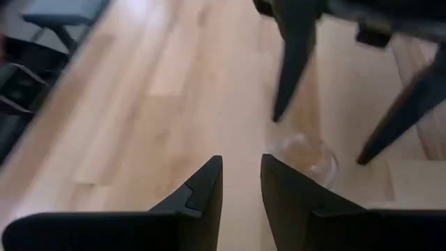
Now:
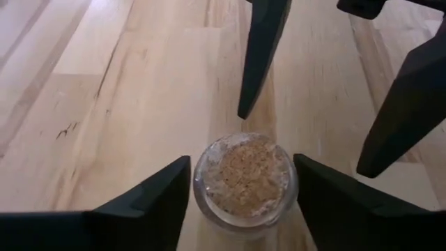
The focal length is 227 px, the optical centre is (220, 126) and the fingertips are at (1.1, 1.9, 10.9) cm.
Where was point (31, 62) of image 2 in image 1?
[132, 88]
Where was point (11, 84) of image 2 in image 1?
[121, 105]
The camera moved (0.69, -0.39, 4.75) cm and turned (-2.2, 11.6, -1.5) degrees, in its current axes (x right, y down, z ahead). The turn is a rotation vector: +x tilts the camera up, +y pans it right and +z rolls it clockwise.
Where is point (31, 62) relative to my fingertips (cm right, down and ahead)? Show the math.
In image 1: (132, 88)
Lens distortion: small
Corrected for the turn = (132, 88) rotated by (2.2, -11.6, 1.5) degrees = (74, 71)
Parallax in x = 74 − 31 = 43 px
Pixels from centre = 74 − 220 = -146 px
Depth = (focal length × move right − pixels from centre × move ahead) ÷ parallax = (227 × 0.69 − (-146) × 4.75) ÷ 43 = (156.63 − (-693.5)) ÷ 43 = 850.13 ÷ 43 = 19.8 cm
Right of the camera ≈ -16.7 cm
Down from the camera ≈ -5.7 cm
Offset = (right, down, depth) − fingertips = (-16.7, -5.7, 19.8) − (1.1, 1.9, 10.9) = (-17.8, -7.6, 8.9) cm
Would closing now pinch that exact spot? no
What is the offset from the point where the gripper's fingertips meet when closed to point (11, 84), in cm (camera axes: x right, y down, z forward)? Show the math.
In image 1: (121, 105)
Lens distortion: small
Corrected for the turn = (121, 105) rotated by (2.2, -11.6, 1.5) degrees = (60, 89)
Parallax in x = 60 − 11 = 49 px
Pixels from centre = 60 − 220 = -160 px
Depth = (focal length × move right − pixels from centre × move ahead) ÷ parallax = (227 × 0.69 − (-160) × 4.75) ÷ 49 = (156.63 − (-760)) ÷ 49 = 916.63 ÷ 49 = 18.7 cm
Right of the camera ≈ -17.5 cm
Down from the camera ≈ -3.5 cm
Offset = (right, down, depth) − fingertips = (-17.5, -3.5, 18.7) − (1.1, 1.9, 10.9) = (-18.6, -5.4, 7.8) cm
Would closing now pinch that exact spot? no
